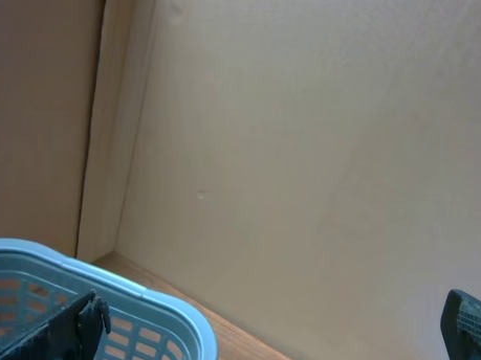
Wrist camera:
claw tip to the blue basket at <5, 277> distance: 418 mm.
